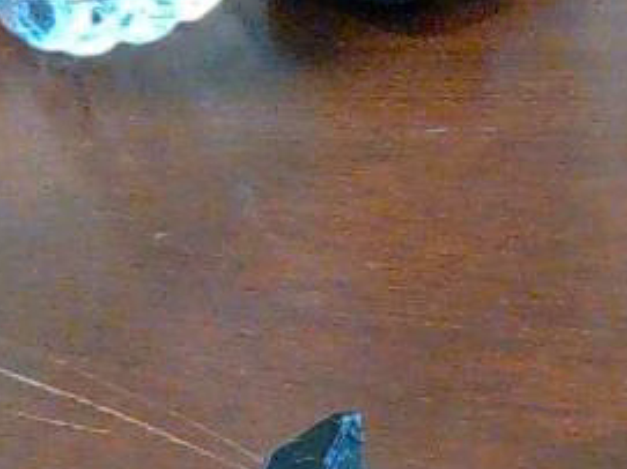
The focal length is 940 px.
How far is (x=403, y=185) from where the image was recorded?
0.212 metres

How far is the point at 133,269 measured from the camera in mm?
214

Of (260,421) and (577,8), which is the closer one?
(260,421)

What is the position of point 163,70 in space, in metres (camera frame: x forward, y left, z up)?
(0.280, 0.041, 0.046)

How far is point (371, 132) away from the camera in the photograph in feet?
0.757

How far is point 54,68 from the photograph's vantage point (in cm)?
29.7

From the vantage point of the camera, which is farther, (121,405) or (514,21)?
(514,21)

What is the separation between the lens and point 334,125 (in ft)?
0.778

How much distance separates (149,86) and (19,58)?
5.3 cm

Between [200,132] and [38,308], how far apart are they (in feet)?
0.210

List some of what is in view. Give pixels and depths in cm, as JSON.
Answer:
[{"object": "dark table", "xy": [419, 236], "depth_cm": 19.8}]

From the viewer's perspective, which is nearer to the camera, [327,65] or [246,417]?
[246,417]

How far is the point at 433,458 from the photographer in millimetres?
156

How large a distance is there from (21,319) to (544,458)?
4.62 inches

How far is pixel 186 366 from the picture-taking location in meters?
0.186

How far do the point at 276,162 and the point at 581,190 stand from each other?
0.074 metres

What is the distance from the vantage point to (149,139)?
0.254 meters

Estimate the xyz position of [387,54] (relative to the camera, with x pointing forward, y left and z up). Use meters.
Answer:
(0.256, -0.020, 0.048)
